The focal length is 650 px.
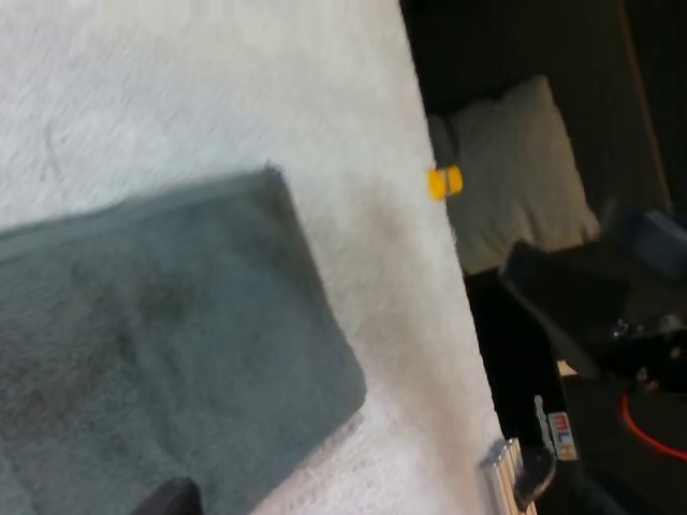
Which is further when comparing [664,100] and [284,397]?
[664,100]

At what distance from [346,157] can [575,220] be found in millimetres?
719

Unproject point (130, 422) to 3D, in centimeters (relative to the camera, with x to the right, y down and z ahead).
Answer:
(-7.7, 5.2, 22.3)

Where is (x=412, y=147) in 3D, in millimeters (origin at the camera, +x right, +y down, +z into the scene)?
(46, -101, 543)

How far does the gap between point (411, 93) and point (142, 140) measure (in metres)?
0.35

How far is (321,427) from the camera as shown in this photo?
328 millimetres

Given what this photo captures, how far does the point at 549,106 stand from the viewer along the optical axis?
41.79 inches

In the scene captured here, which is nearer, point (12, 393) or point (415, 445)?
point (12, 393)

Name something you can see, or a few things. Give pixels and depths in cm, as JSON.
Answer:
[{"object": "towel", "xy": [162, 355], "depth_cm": 24.1}]

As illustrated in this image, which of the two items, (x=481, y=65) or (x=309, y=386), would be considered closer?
(x=309, y=386)

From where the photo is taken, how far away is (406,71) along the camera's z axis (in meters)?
0.56

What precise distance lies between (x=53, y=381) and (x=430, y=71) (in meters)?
1.03

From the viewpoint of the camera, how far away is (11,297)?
193 millimetres

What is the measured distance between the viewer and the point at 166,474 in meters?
0.23

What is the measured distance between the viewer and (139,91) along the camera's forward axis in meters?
0.26

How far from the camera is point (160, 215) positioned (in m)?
0.25

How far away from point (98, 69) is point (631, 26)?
3.191ft

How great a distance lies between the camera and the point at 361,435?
366mm
